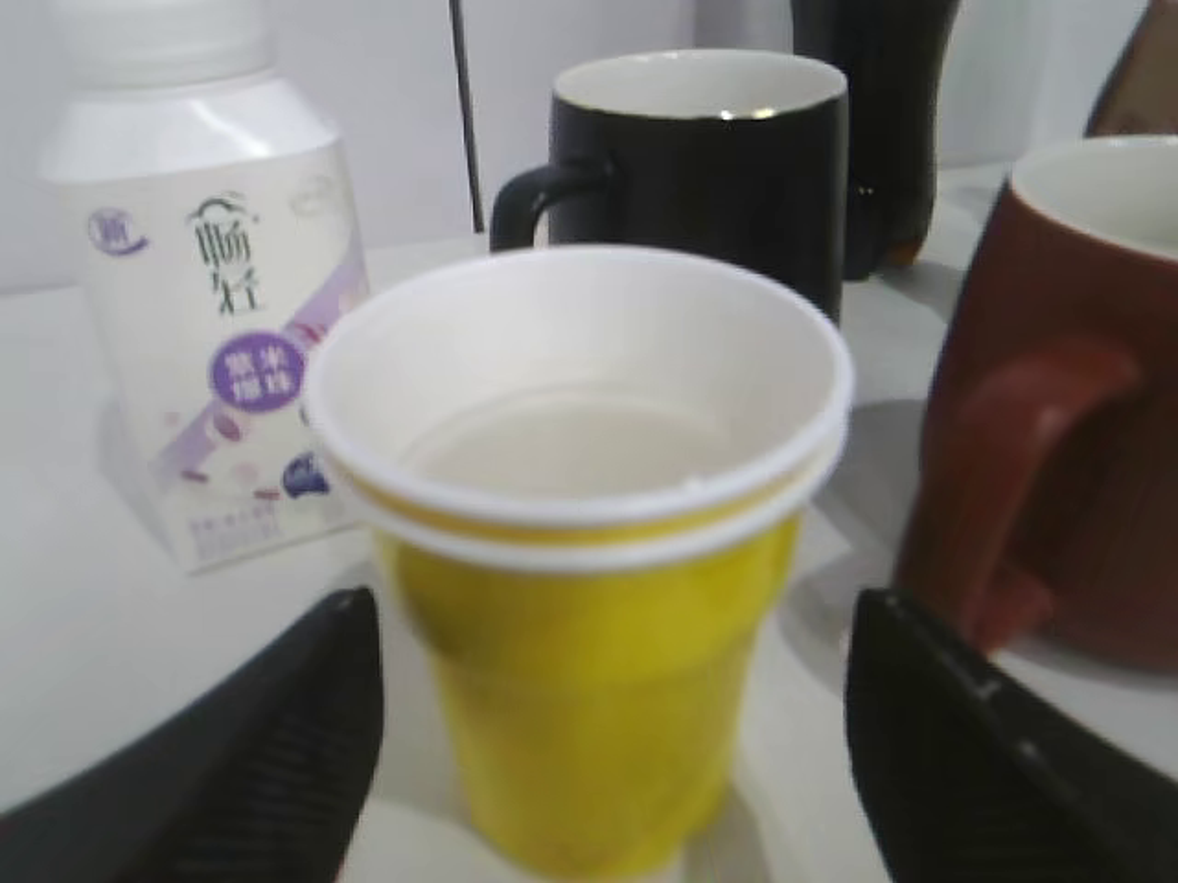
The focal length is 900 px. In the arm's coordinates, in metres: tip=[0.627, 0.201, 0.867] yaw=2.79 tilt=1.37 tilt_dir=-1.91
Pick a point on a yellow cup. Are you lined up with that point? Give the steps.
Yellow cup: pixel (589, 609)
Where the gripper would land if lowered vertically: (615, 811)
Offset right in the picture ≈ -0.001 m
Offset up in the picture ≈ -0.012 m (measured parallel to the ground, though from here the point appears above the landing spot)
Picture right, in the arm's axes = (cos(yaw), sin(yaw)) = (cos(2.79), sin(2.79)) = (-0.939, 0.344)
Picture up, in the arm's axes = (-sin(yaw), cos(yaw)) = (-0.344, -0.939)
Move = offset right · picture right + offset up · picture up = -0.001 · (-0.939, 0.344) + (-0.012) · (-0.344, -0.939) = (0.005, 0.011) m
Goal = tip + move = (0.627, 0.201) + (0.005, 0.011) = (0.632, 0.212) m
Distance to move = √(0.005² + 0.011²) = 0.012 m
Lined up (within 0.02 m)? 0.012 < 0.02, so yes
